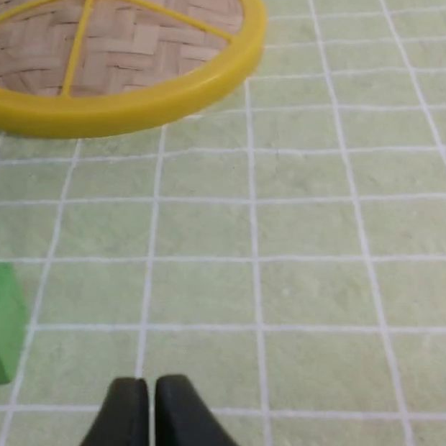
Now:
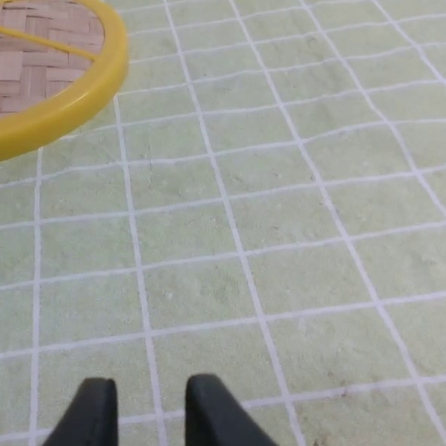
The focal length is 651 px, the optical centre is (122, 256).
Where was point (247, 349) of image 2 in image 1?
[365, 358]
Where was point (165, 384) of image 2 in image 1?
[273, 381]
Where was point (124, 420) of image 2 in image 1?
[228, 411]
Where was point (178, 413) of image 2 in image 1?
[285, 413]
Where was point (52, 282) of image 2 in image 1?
[165, 261]
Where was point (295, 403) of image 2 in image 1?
[412, 421]
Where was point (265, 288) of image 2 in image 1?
[390, 298]
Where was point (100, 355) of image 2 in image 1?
[208, 341]
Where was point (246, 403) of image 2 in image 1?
[359, 414]
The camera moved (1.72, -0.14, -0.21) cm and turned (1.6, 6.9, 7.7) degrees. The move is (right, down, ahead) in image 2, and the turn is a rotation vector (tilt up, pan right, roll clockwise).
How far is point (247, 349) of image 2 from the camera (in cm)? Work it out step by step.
In image 1: (365, 358)
Lens distortion: small
Corrected for the turn = (365, 358) rotated by (-1.6, -6.9, -7.7) degrees = (292, 345)
Shift in x = 292 − 247 = 45 px
Pixels from centre = 292 − 122 = 170 px
Depth = (focal length × move right − pixels from centre × move ahead) / shift = (651 × 1.72 − 170 × (-0.21)) / 45 = (1119.72 − (-35.7)) / 45 = 1155.42 / 45 = 25.7 cm
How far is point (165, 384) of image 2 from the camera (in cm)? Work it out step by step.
In image 1: (273, 381)
Lens distortion: small
Corrected for the turn = (273, 381) rotated by (-1.6, -6.9, -7.7) degrees = (209, 381)
Shift in x = 209 − 165 = 44 px
Pixels from centre = 209 − 122 = 87 px
Depth = (focal length × move right − pixels from centre × move ahead) / shift = (651 × 1.72 − 87 × (-0.21)) / 44 = (1119.72 − (-18.27)) / 44 = 1137.99 / 44 = 25.9 cm
